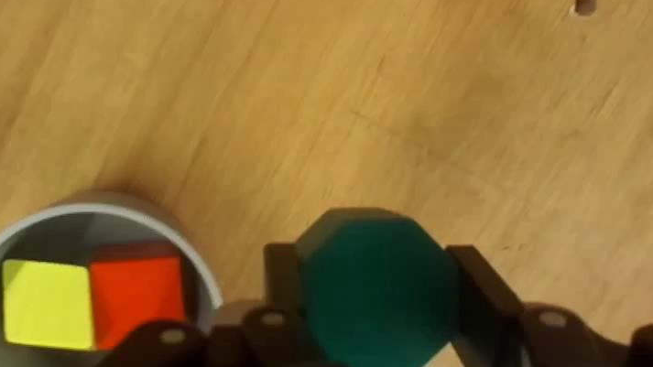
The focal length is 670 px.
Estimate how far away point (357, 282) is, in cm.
15.8
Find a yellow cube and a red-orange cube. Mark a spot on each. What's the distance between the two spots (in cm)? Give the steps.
Yellow cube: pixel (48, 305), depth ≈ 23.2 cm
Red-orange cube: pixel (137, 293), depth ≈ 23.7 cm
Offset across the image ≈ 3.0 cm
Depth offset = 23.7 − 23.2 = 0.5 cm
Straight-line distance = √(offset across the image² + depth offset²) = √(3.0² + 0.5²) = 3.0 cm
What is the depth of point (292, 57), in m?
0.26
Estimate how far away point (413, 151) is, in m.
0.27
